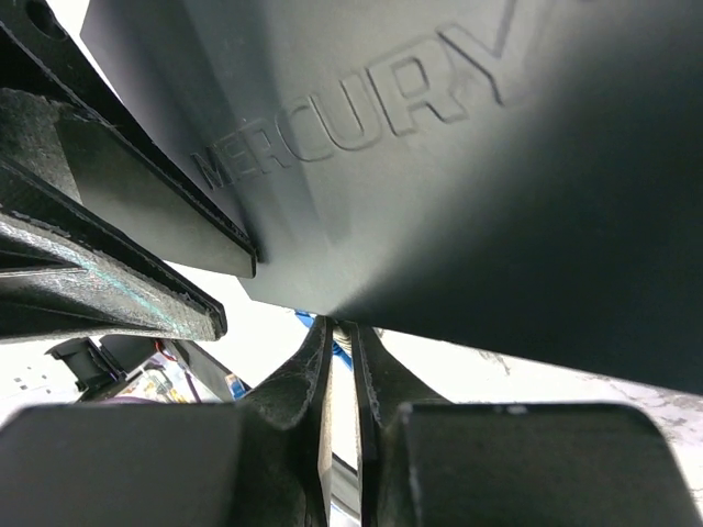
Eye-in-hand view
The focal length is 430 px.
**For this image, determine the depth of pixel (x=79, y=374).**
0.513m

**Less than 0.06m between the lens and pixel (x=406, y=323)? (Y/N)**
N

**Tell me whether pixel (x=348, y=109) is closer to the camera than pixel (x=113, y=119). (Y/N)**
Y

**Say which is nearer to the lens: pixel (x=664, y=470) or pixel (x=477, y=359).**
pixel (x=664, y=470)

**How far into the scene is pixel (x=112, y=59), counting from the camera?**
0.113m

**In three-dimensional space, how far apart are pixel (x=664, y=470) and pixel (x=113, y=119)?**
0.127m

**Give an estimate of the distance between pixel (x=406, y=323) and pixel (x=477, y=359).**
0.039m

